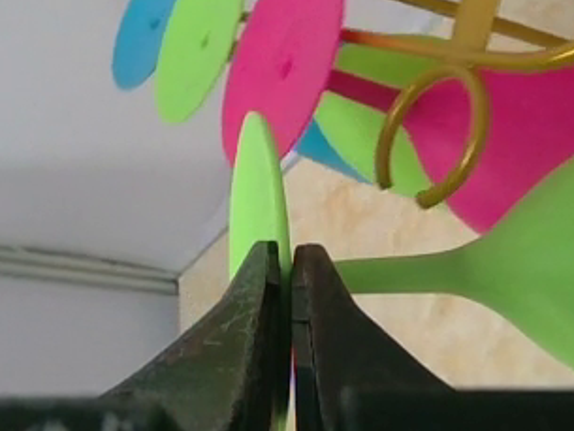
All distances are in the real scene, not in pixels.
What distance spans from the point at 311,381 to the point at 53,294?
3.612 feet

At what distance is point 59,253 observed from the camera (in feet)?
3.707

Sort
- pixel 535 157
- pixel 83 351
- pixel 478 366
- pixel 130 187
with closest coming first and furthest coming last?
pixel 535 157
pixel 478 366
pixel 130 187
pixel 83 351

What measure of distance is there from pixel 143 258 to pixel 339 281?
108.7cm

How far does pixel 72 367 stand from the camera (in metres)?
1.088

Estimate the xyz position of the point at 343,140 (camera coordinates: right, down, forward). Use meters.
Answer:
(0.025, -0.034, 0.328)

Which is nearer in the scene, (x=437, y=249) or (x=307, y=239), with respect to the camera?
(x=437, y=249)

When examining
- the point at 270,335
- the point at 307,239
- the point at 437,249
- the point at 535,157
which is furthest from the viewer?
the point at 307,239

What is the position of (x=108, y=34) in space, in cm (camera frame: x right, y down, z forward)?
(-18.0, -18.2, 73.4)

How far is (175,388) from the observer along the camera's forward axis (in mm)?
77

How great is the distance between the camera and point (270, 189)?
0.150 metres

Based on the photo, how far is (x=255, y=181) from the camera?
163 millimetres

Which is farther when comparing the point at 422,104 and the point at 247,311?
the point at 422,104

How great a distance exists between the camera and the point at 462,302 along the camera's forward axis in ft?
2.029

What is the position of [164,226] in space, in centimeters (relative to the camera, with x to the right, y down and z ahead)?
(-17.9, 1.5, 109.7)

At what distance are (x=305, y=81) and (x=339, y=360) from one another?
13.7cm

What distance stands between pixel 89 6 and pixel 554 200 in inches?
24.35

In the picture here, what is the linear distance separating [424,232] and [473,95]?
524 millimetres

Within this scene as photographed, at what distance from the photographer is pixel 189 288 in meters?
1.126

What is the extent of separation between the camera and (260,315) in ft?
0.331

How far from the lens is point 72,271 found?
1128 mm

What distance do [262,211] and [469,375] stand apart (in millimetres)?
487
